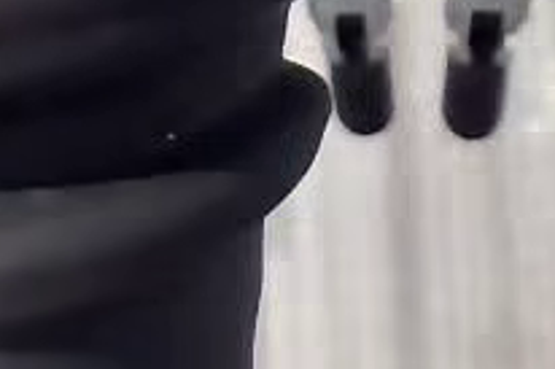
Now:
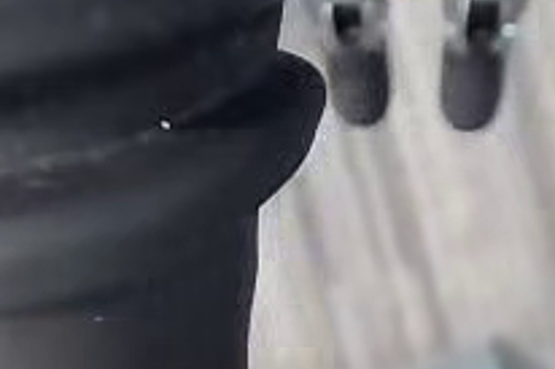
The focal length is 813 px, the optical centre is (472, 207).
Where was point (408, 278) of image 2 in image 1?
out of view
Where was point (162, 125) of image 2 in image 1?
on the gripper
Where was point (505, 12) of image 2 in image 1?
on the gripper
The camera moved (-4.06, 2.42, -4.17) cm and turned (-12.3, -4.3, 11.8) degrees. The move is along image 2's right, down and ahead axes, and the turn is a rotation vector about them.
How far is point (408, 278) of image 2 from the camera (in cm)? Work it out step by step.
Same point in image 1: out of view, so can't triangulate
Depth by eye ~ 69.1 cm
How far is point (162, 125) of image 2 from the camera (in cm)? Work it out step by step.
Same point in image 1: it moves with the camera, so can't triangulate
Depth by eye ~ 5.7 cm
